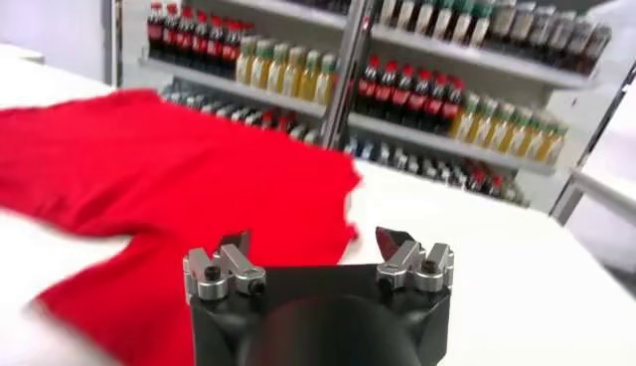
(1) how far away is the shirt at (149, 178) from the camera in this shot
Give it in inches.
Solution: 13.4 in
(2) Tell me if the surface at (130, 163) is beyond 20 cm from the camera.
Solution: yes
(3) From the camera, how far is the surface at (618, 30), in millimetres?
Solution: 1197 mm
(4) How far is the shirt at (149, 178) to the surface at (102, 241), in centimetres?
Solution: 9.2 cm
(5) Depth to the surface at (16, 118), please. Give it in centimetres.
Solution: 39.6 cm
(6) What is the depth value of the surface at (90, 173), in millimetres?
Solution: 331 mm
